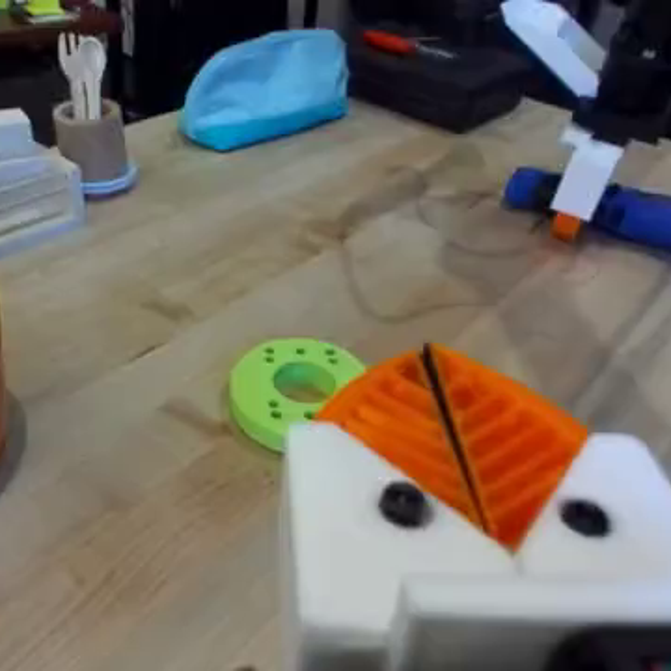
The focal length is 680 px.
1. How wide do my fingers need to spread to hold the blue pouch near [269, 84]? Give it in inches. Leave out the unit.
3.8
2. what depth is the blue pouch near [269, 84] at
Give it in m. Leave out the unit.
0.722
